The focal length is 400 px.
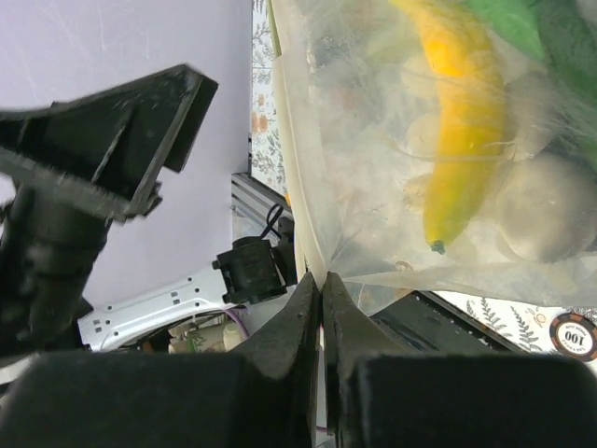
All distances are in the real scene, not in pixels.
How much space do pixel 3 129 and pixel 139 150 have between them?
0.063 m

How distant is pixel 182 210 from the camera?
2.701 feet

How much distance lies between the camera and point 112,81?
670 millimetres

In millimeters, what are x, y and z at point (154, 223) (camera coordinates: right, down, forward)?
(-278, -1, 801)

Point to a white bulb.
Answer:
[545,208]

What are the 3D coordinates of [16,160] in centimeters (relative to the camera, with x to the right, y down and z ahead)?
(-13.6, -3.1, 20.3)

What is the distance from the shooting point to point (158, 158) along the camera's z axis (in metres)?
0.219

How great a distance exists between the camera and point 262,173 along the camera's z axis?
0.734 metres

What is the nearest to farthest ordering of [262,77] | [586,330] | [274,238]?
[586,330] < [262,77] < [274,238]

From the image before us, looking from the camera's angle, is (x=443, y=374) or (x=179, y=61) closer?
(x=443, y=374)

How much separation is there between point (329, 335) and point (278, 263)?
49.4 centimetres

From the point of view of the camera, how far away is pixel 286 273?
0.576 meters

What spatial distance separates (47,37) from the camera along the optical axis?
1.979 ft

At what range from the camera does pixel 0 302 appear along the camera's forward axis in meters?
0.260

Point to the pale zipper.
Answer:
(292, 140)

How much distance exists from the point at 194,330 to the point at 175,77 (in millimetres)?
780

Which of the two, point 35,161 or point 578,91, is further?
point 578,91

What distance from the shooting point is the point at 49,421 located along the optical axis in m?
0.032

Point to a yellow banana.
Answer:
(458, 122)

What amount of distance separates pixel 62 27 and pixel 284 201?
0.411 metres
